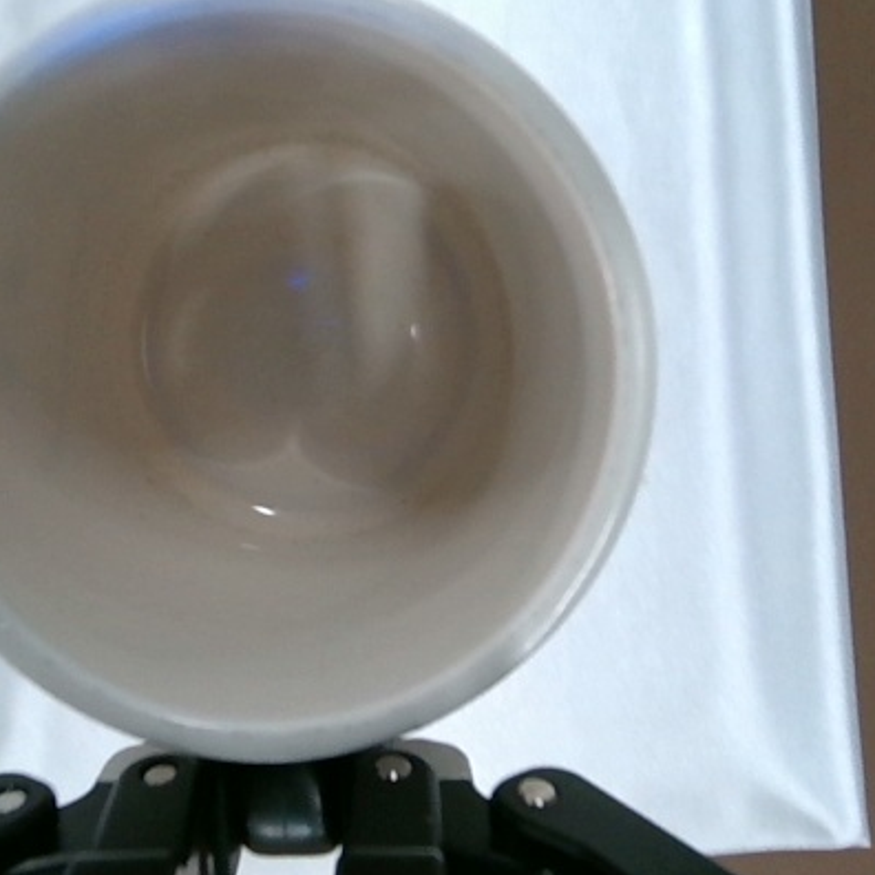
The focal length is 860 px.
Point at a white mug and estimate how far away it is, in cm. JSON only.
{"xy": [259, 345], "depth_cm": 18.6}
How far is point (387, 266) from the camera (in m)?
0.183
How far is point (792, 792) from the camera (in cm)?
33.9
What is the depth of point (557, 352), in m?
0.132
